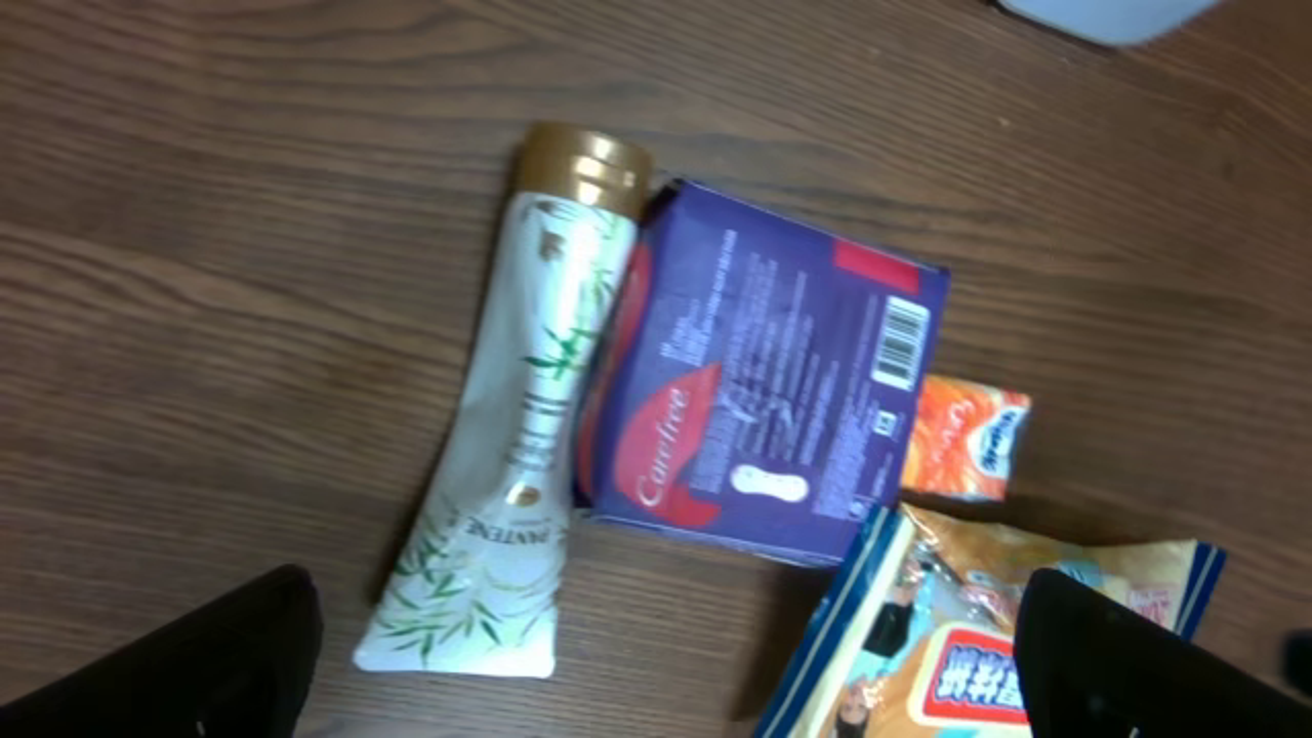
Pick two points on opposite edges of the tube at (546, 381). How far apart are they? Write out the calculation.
Physical span ≈ 20.9 cm
Endpoints: (450, 672), (625, 144)
Apparent span = √((625 - 450)² + (672 - 144)²) = 556 px
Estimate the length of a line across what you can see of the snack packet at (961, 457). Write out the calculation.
Physical span ≈ 5.1 cm
Endpoints: (953, 497), (978, 385)
Apparent span = √((978 - 953)² + (497 - 385)²) = 115 px
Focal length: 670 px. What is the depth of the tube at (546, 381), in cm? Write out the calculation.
Distance from the camera = focal length × physical span / apparent span = 670 × 20.9 / 556 = 25.2 cm
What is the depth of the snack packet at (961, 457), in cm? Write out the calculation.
Distance from the camera = focal length × physical span / apparent span = 670 × 5.1 / 115 = 29.7 cm
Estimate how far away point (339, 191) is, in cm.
25.1
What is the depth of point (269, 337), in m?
0.25
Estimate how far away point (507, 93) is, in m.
0.26
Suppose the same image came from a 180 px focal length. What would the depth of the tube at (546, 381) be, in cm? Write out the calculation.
Distance from the camera = focal length × physical span / apparent span = 180 × 20.9 / 556 = 6.8 cm
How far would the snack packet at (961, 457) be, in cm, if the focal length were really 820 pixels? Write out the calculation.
Distance from the camera = focal length × physical span / apparent span = 820 × 5.1 / 115 = 36.4 cm
